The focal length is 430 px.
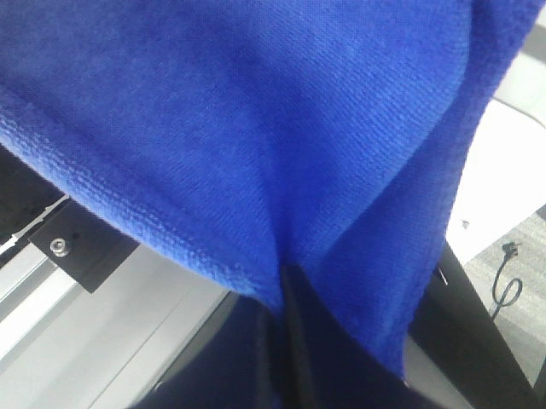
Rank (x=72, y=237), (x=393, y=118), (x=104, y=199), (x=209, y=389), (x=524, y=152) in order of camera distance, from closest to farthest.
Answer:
(x=209, y=389), (x=104, y=199), (x=393, y=118), (x=72, y=237), (x=524, y=152)

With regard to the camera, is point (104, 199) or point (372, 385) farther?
point (104, 199)

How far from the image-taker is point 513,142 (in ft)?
1.100

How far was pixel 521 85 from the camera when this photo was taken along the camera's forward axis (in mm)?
306

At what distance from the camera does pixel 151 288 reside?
0.345 m

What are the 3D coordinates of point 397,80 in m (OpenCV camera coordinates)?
(0.037, -0.033, 0.129)

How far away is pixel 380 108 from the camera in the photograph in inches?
5.06

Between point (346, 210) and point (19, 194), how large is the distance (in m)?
0.341

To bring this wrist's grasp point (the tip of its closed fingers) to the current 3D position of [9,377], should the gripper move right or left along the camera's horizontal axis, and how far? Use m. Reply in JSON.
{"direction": "left", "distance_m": 0.154}

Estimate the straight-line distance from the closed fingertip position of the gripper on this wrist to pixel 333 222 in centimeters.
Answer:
2.9

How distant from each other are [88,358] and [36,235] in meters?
0.110

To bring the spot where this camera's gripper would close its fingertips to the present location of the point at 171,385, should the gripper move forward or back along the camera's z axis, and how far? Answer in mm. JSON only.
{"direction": "back", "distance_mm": 54}

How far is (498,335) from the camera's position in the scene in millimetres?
239

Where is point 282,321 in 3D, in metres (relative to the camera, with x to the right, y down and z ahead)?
(0.002, 0.030, 0.097)

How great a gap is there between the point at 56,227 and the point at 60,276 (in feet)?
0.099

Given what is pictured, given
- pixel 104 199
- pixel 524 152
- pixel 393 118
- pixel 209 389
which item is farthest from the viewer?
pixel 524 152

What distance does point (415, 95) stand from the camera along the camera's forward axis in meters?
0.129

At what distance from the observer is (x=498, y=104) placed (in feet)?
1.040

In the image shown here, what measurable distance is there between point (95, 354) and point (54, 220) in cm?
11.5

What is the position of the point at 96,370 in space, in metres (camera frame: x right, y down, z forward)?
(-0.129, 0.132, 0.315)

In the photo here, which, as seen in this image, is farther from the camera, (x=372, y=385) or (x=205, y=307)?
(x=205, y=307)

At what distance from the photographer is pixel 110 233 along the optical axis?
0.269m

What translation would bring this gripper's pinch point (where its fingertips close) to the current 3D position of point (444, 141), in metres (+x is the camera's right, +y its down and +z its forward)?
(0.054, -0.046, 0.015)

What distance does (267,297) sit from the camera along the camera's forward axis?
98 millimetres

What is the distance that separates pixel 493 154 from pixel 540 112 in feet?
0.179

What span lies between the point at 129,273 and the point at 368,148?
261 mm

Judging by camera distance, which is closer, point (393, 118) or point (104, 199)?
point (104, 199)
